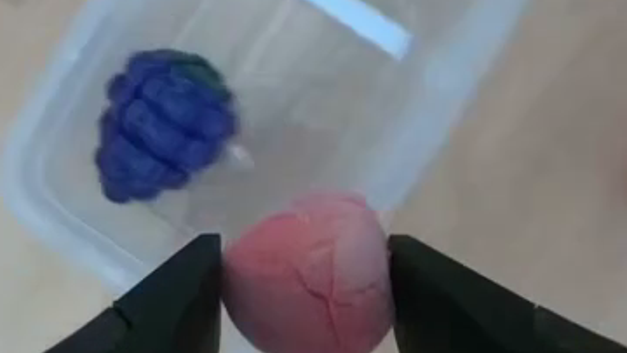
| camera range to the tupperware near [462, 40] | 9.5 in. |
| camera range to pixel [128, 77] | 7.7 in. |
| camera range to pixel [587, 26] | 9.6 in. |
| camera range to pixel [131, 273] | 9.3 in. |
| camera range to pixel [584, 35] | 9.6 in. |
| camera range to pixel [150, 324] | 2.7 in. |
